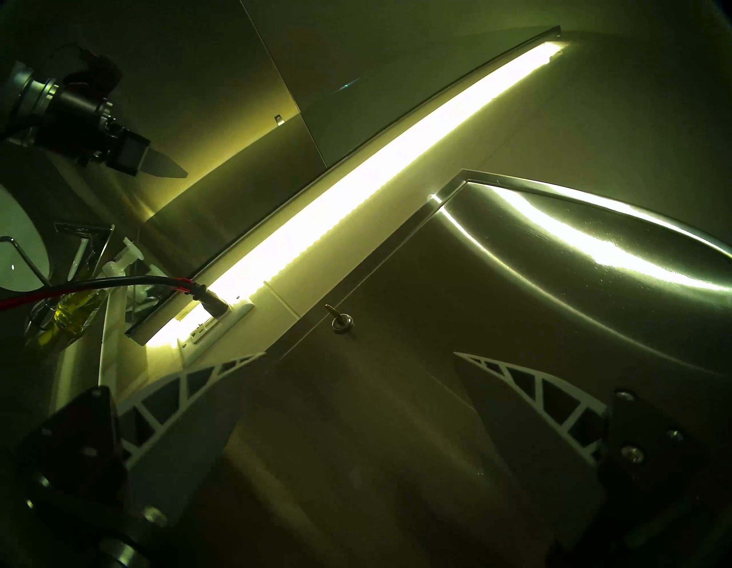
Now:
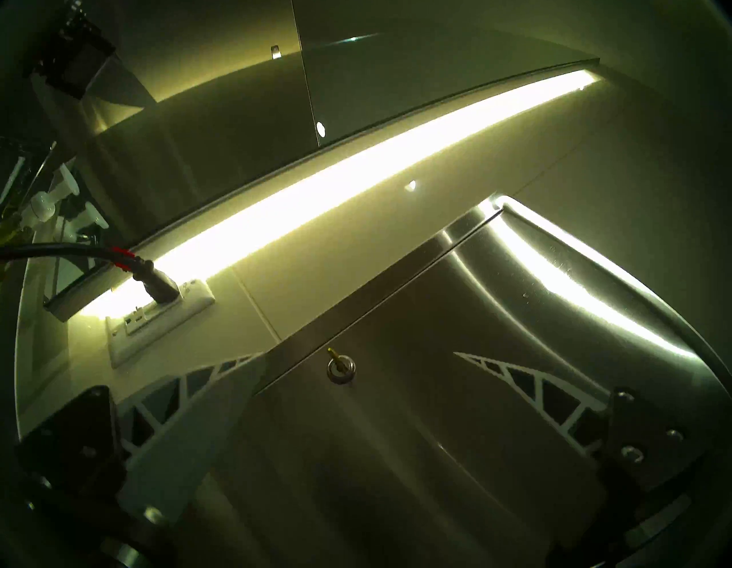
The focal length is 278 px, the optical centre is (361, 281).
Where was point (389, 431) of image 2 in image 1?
[383, 359]
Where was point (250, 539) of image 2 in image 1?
[282, 465]
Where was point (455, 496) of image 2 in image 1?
[444, 402]
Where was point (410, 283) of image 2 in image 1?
[394, 254]
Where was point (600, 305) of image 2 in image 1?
[569, 226]
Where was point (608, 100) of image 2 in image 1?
[573, 60]
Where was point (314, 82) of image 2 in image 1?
[318, 134]
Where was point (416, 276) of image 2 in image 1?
[399, 248]
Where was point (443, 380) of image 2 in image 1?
[424, 315]
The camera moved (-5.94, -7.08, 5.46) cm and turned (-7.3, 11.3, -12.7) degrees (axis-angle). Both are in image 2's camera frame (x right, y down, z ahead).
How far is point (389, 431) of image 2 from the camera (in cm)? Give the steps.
In image 1: (383, 359)
Lens distortion: small
Without the rotation = (383, 359) rotated by (7.3, -11.3, 12.7) degrees = (315, 319)
Parallax in y = 319 - 431 = -112 px
Pixels from centre = 319 - 281 = 38 px
Depth = (focal length * move down - pixels from centre * move ahead) / parallax = (278 * (-7.08) - 38 * 5.46) / (-112) = (-1968.24 - 207.48) / (-112) = -2175.72 / (-112) = 19.4 cm
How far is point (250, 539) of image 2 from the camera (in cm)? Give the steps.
In image 1: (282, 465)
Lens distortion: too large to triangulate
Depth ~ 15.3 cm
